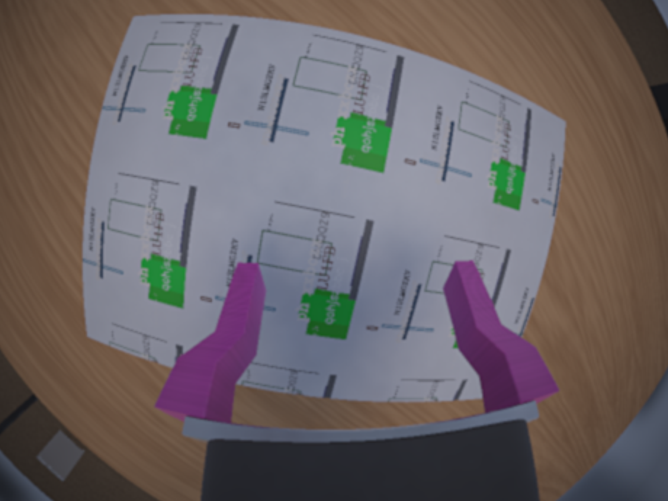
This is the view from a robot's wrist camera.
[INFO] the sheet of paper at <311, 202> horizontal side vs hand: left
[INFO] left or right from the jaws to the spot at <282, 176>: left
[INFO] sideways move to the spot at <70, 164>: left: 170 mm
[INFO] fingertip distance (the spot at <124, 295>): 138 mm
